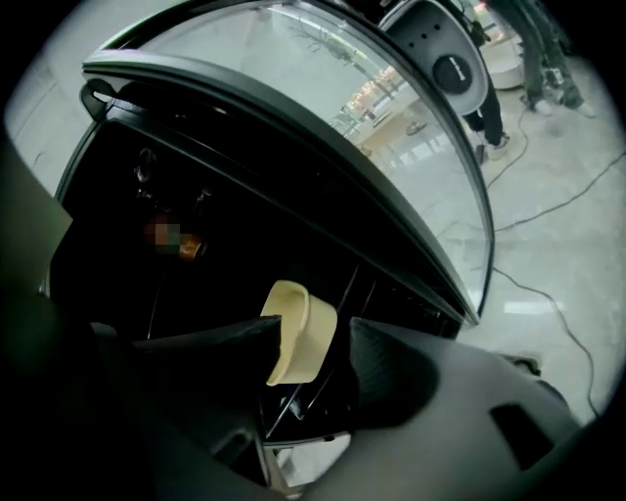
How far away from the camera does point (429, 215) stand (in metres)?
0.74

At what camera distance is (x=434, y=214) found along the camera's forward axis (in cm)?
71.5

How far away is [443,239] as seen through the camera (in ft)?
2.10

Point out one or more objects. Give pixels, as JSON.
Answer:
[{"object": "container", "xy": [305, 329]}]
